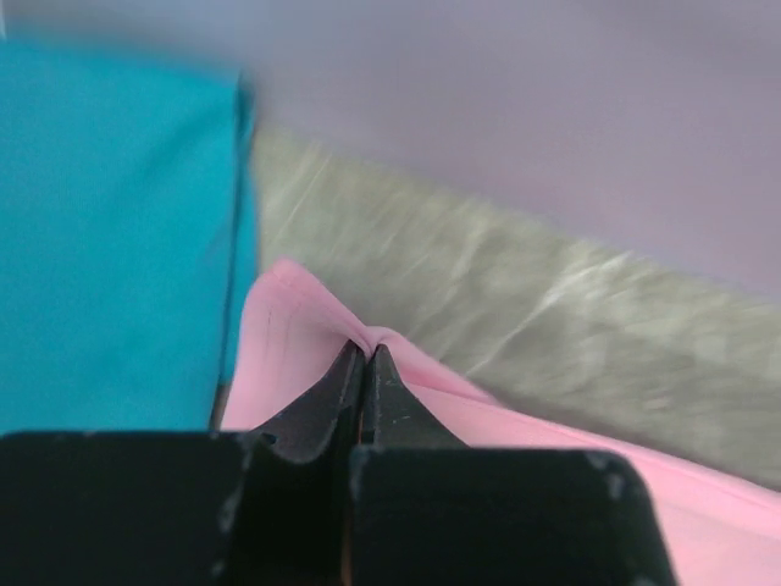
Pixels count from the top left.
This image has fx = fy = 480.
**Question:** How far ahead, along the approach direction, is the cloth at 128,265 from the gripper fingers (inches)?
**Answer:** Roughly 2.5 in.

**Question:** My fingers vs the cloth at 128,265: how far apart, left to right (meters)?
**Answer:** Probably 0.113 m left.

